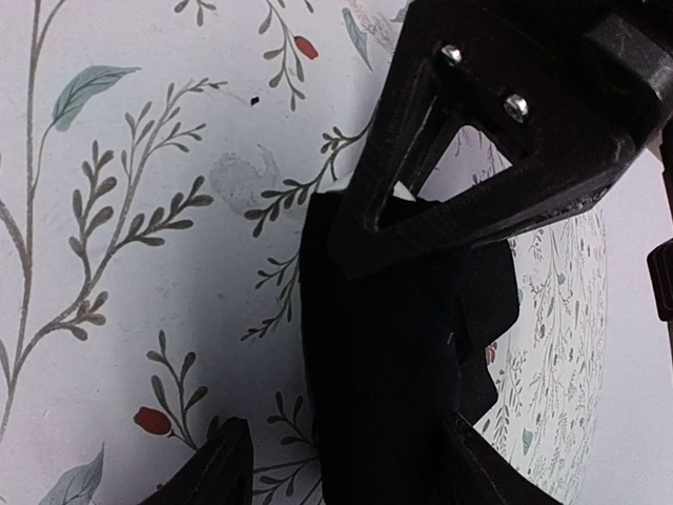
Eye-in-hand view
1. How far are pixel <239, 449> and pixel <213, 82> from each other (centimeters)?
roughly 10.6 cm
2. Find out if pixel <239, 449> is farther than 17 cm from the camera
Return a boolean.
False
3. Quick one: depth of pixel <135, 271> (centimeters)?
The camera is 8.1 cm from pixel <135, 271>.
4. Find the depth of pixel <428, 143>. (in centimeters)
Pixel <428, 143> sits about 10.7 cm away.
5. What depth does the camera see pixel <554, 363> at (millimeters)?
Estimated at 268 mm.
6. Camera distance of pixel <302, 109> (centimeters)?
That's 11.6 cm.
